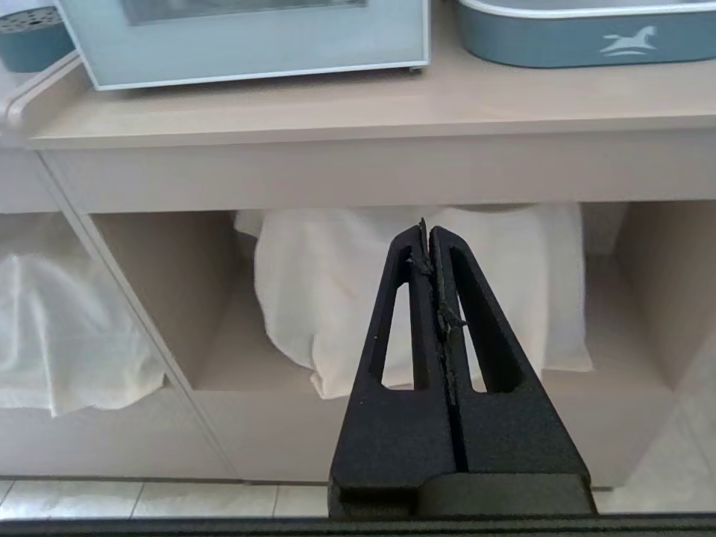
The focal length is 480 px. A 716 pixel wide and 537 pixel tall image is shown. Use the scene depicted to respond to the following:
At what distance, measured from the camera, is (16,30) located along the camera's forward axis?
2.122 ft

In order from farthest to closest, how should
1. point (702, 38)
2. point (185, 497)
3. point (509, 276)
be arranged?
point (185, 497) > point (509, 276) > point (702, 38)

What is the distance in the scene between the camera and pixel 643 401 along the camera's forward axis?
2.523 ft

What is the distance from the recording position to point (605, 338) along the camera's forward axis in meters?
0.832

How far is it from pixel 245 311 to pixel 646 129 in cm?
75.5

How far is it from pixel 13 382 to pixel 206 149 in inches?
26.87

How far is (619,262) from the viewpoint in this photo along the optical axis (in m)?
0.946

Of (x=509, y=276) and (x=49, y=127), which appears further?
(x=509, y=276)

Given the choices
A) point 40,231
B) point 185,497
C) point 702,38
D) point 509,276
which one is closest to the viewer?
point 702,38

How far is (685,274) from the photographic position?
2.311 ft

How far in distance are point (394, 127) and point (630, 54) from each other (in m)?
0.284

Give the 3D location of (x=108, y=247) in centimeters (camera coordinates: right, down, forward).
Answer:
(-32.0, -2.7, 64.2)

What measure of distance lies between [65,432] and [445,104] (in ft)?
3.236

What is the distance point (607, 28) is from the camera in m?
0.499

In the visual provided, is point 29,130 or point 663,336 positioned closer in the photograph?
point 29,130

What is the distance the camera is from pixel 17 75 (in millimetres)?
660

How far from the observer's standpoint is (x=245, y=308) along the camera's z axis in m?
0.980

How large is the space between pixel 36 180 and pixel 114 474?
0.832 meters

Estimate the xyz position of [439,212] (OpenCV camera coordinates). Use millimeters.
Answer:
(114, -77, 666)

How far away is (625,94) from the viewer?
0.474 m

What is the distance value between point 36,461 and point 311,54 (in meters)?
1.108

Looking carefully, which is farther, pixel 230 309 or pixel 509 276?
pixel 230 309

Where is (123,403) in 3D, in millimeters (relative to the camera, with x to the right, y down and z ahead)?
(-410, 238, 874)
